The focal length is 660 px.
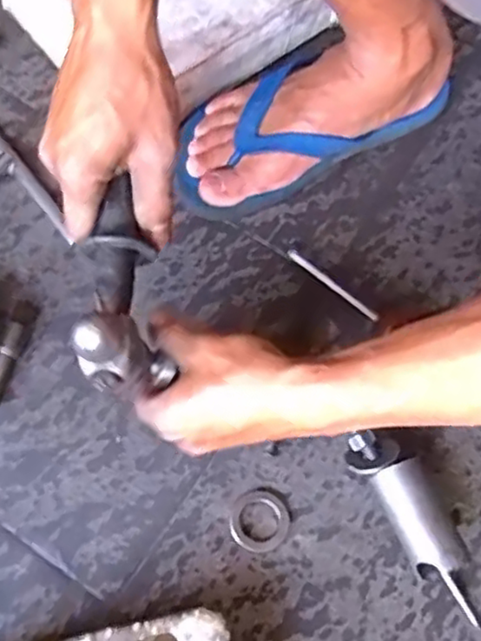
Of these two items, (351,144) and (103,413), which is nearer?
(103,413)

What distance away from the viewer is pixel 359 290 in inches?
21.50

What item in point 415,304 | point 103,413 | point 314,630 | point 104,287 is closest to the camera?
point 104,287

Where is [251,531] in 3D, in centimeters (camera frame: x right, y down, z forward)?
(0.8, 15.1, 46.6)

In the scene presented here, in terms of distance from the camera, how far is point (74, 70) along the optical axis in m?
0.374

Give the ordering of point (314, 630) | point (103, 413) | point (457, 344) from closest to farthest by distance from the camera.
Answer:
1. point (457, 344)
2. point (314, 630)
3. point (103, 413)

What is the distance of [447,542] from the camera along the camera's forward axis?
44.0cm

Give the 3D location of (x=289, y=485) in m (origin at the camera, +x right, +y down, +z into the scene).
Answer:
(0.036, 0.122, 0.483)

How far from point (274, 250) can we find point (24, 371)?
226 millimetres

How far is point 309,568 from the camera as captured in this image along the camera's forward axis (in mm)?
461

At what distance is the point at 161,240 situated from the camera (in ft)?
1.341

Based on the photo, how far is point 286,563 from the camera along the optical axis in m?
0.462

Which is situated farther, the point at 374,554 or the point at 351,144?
the point at 351,144

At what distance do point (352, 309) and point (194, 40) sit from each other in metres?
0.260

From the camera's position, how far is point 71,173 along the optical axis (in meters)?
0.376

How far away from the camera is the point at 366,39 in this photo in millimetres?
489

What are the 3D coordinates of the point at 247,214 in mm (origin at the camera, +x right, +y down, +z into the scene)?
(5, -89, 567)

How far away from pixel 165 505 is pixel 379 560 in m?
0.157

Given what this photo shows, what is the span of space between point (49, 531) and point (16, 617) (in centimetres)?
6.0

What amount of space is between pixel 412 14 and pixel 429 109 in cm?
13.2

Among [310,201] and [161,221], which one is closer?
[161,221]

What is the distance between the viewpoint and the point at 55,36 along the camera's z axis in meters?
0.590

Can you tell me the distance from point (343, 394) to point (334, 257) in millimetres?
210
